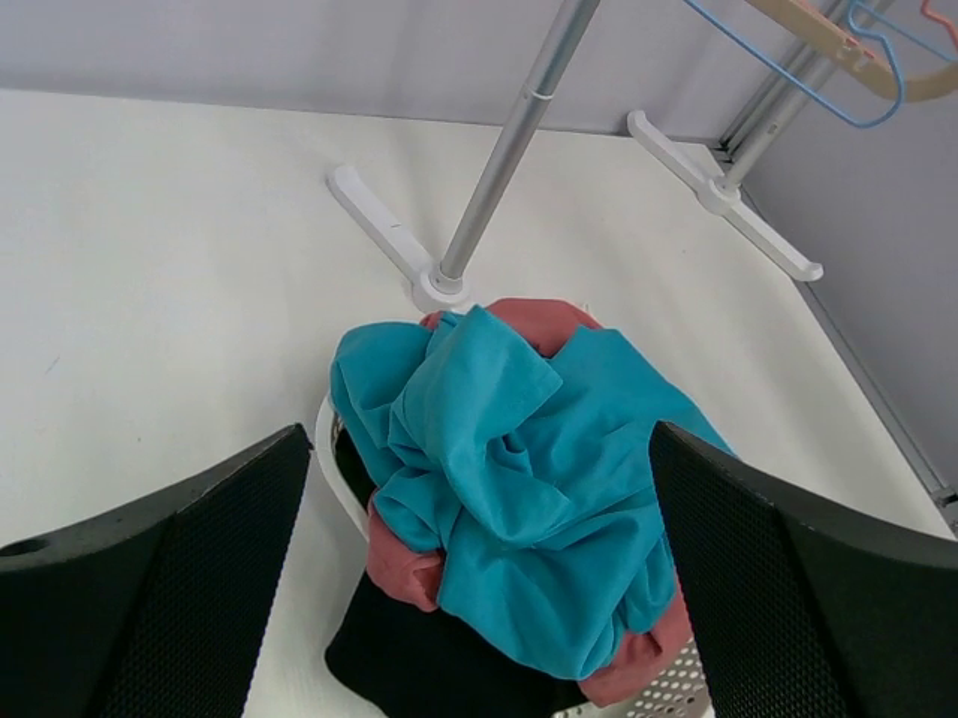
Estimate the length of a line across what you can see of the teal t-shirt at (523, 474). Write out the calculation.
Physical span ≈ 21.0 cm
Edge pixels: (451, 614), (601, 326)
Span in pixels = √((601 - 451)² + (614 - 326)²) = 325 px
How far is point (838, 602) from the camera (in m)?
0.071
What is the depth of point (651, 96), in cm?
88.8
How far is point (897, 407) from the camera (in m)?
0.816
